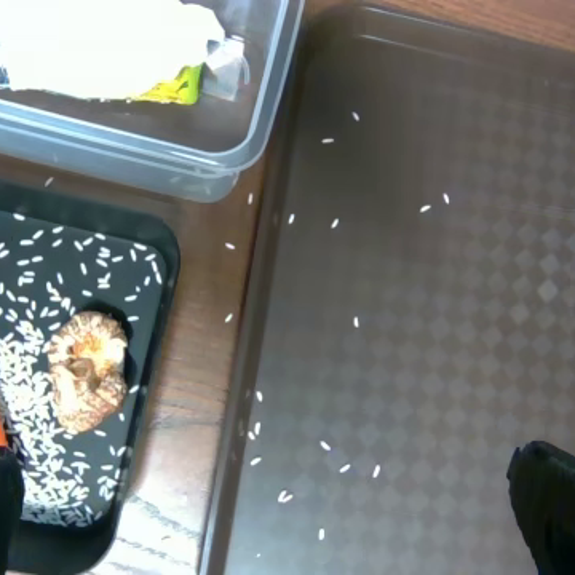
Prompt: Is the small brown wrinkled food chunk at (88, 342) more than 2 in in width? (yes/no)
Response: no

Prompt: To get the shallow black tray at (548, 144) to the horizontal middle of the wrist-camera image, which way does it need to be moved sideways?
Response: left

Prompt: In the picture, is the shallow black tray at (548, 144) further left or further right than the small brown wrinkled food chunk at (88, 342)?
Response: right

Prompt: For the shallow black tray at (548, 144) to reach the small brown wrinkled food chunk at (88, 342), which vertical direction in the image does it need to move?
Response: down

